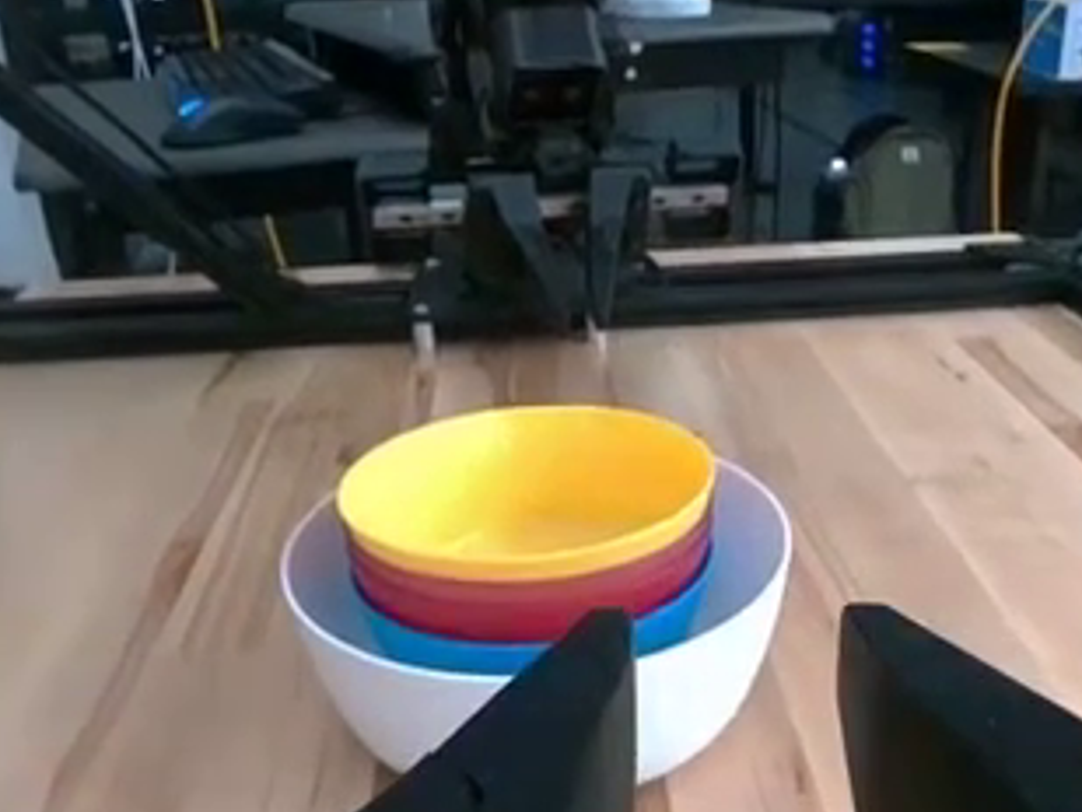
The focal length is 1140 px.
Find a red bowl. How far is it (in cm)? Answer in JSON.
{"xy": [449, 607], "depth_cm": 31.8}
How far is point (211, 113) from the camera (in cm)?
99.4
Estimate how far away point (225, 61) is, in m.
1.206
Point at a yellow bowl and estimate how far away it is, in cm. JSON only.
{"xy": [509, 491], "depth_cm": 40.9}
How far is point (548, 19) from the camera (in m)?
0.517
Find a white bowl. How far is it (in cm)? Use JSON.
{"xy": [400, 701], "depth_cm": 30.5}
